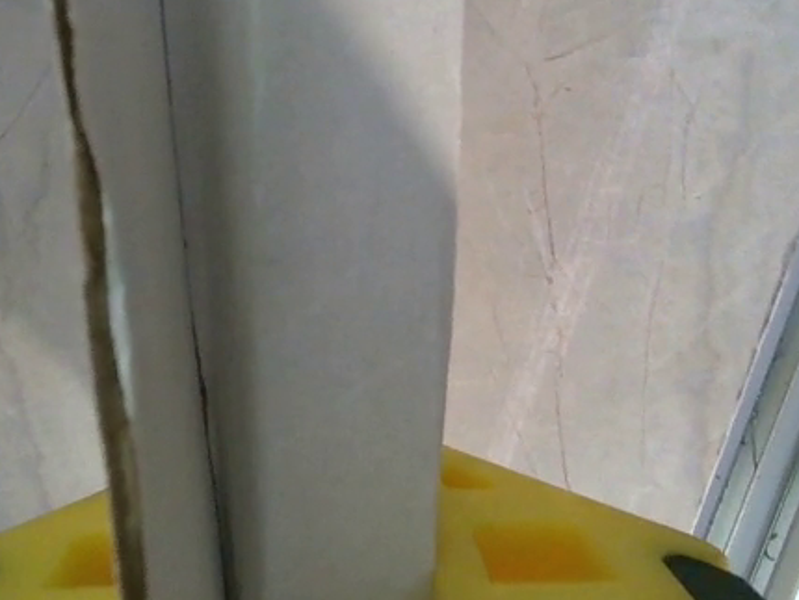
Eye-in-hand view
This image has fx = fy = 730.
What left/right and up/down correction puts the paper box at column 311, row 132 dead ahead of the jaws? Answer: It needs 0.1 centimetres left and 5.4 centimetres up.
I'd like the distance from the camera to the paper box at column 311, row 132. Answer: It's roughly 5.3 centimetres from the lens.
